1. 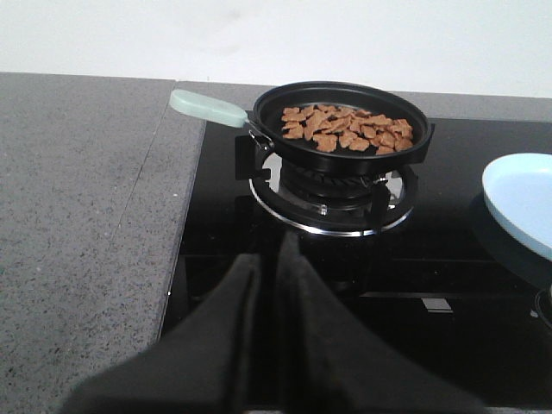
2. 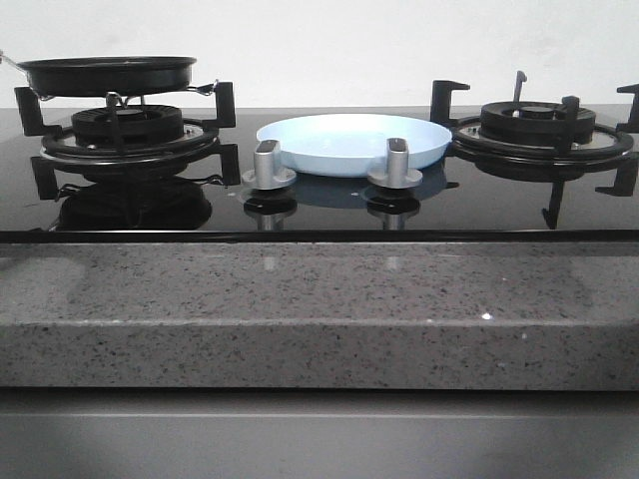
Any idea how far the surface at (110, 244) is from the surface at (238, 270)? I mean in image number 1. The actual distance between the surface at (110, 244) and the surface at (238, 270) is close to 30.0 cm.
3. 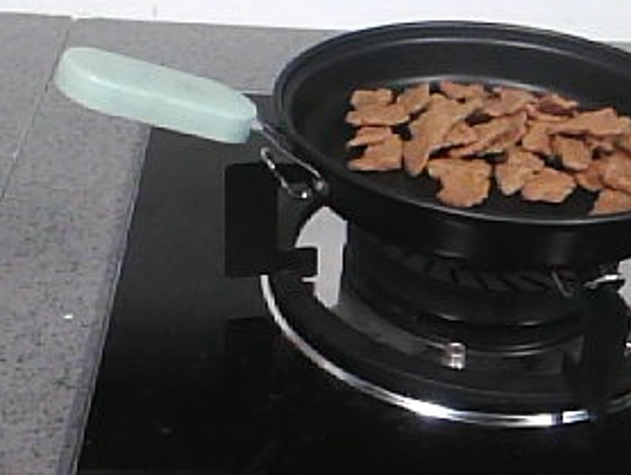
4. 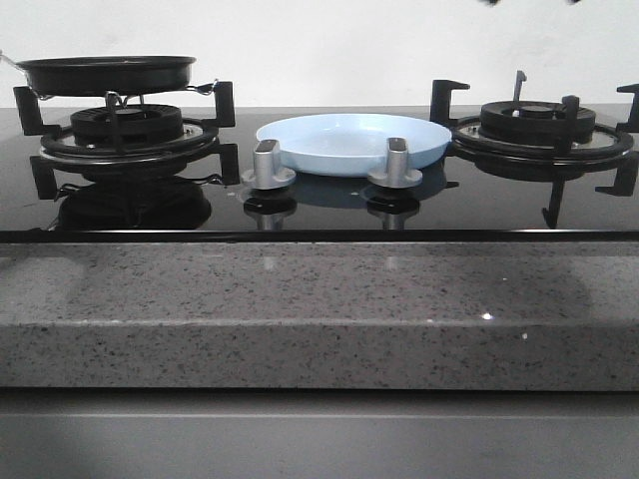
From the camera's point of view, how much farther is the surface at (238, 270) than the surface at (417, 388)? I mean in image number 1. Along the optical axis, the surface at (238, 270) is offset behind the surface at (417, 388) by 4.6 cm.
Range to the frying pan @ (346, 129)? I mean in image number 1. The distance from the camera to the frying pan @ (346, 129) comes out to 41.2 cm.
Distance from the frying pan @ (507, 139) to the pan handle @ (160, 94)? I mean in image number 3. The frying pan @ (507, 139) lies at a distance from the pan handle @ (160, 94) of about 14.0 cm.
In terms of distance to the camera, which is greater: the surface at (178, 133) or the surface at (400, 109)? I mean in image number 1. Of the pair the surface at (178, 133) and the surface at (400, 109), the one farther out is the surface at (178, 133).
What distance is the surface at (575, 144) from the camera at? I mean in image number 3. The estimated depth of the surface at (575, 144) from the camera is 41.5 cm.
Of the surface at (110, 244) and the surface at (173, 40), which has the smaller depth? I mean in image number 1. In the comparison between the surface at (110, 244) and the surface at (173, 40), the closer to the camera is the surface at (110, 244).
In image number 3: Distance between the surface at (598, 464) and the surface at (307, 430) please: The straight-line distance between the surface at (598, 464) and the surface at (307, 430) is 10.0 cm.
